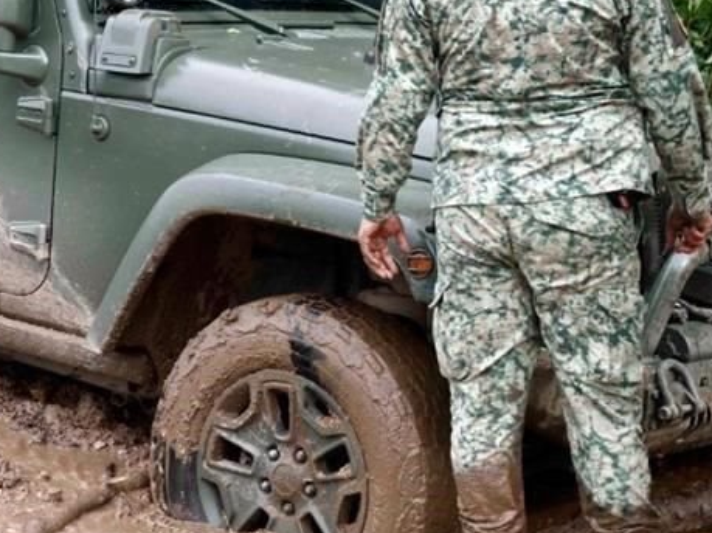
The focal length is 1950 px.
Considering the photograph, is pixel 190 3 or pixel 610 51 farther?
pixel 190 3

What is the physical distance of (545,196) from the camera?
400 centimetres

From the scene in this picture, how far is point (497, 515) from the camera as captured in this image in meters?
4.20

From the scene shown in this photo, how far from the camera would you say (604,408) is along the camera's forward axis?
4.12 m

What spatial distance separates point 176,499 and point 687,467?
155 cm

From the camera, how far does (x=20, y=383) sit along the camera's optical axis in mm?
5961

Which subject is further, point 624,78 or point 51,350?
point 51,350

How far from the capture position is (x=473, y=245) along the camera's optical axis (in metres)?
4.09

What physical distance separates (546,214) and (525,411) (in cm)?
51

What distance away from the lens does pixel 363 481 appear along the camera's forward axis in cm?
457

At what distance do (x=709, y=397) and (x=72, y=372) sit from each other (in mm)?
1810

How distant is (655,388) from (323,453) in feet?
2.62

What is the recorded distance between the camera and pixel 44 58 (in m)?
5.10

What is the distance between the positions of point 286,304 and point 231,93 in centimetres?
56

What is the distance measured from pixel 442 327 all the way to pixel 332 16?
5.24 feet

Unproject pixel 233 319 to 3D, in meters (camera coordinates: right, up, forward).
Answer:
(-0.30, -0.13, 4.79)

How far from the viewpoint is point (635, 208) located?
416cm

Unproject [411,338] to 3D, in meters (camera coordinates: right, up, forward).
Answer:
(0.13, -0.17, 4.65)

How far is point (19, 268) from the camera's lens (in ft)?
17.3

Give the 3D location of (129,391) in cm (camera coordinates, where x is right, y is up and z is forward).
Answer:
(-63, -35, 544)

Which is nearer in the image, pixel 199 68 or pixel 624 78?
pixel 624 78
